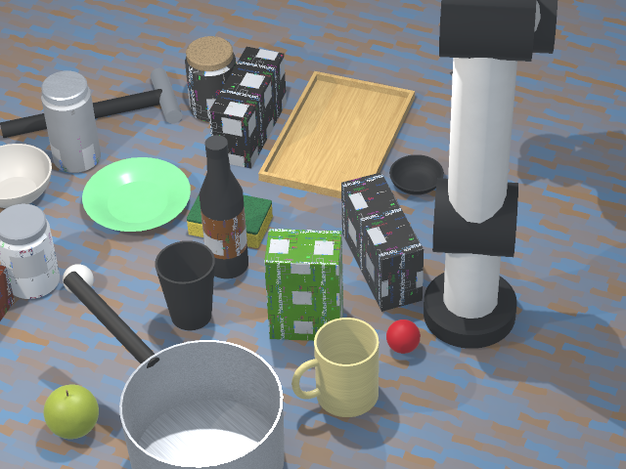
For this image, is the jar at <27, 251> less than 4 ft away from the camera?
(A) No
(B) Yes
(A)

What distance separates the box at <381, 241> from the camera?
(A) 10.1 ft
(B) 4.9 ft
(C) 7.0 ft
(C)

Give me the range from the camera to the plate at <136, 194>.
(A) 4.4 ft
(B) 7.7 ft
(B)

